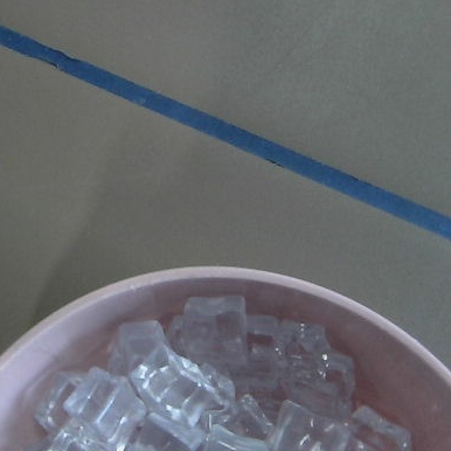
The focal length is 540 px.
### How wide is the ice located at <104, 401>, so I know how far to open the claw? Answer in millimetres. Number only.
28

### The ice located at <104, 401> is how far from the camera? Answer in millimetres. Number only.
215

